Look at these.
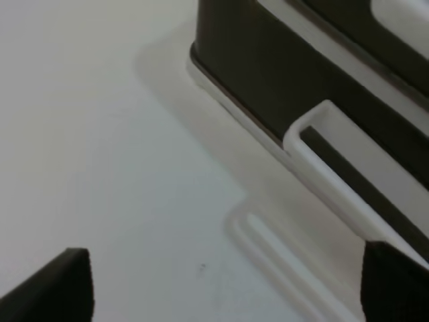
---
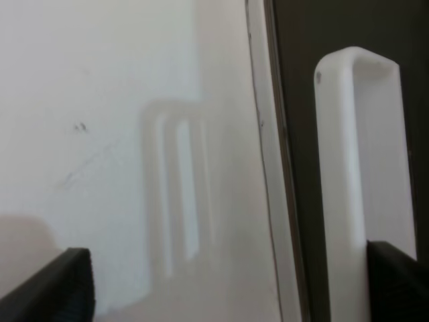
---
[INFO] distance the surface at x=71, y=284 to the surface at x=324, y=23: 14 centimeters
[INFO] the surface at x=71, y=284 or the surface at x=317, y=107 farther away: the surface at x=317, y=107
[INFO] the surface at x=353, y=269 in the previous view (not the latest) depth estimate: 24 centimeters
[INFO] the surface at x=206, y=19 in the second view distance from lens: 18 centimeters
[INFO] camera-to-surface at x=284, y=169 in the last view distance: 18 centimeters
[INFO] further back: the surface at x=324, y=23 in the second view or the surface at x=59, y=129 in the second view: the surface at x=324, y=23 in the second view
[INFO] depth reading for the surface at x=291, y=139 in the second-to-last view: 20 centimeters
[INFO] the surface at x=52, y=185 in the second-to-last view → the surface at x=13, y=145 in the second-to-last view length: 4 centimeters
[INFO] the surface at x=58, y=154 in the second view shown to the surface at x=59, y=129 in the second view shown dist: 1 centimeter
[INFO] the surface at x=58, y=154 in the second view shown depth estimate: 14 centimeters
